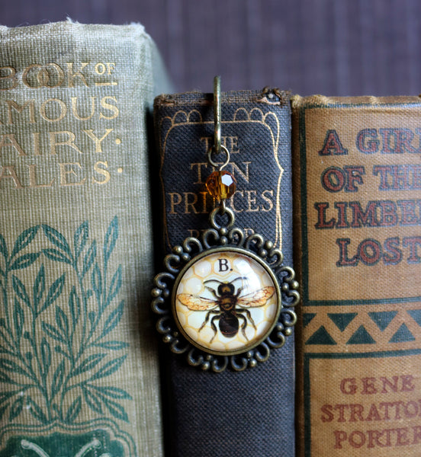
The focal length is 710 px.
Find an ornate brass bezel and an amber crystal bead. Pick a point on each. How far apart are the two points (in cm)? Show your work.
Ornate brass bezel: at (217, 244), depth: about 14.0 cm
Amber crystal bead: at (221, 184), depth: about 13.7 cm
Difference in the image plane: about 1.2 cm
Depth difference = 14.0 - 13.7 = 0.3 cm
Straight-line distance = sqrt(difference in the image plane^2 + depth difference^2) = sqrt(1.2^2 + 0.3^2) = 1.2 cm
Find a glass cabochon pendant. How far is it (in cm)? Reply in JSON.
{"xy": [225, 286], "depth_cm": 13.8}
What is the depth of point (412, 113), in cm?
14.7
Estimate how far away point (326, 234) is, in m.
0.148
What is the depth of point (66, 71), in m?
0.141
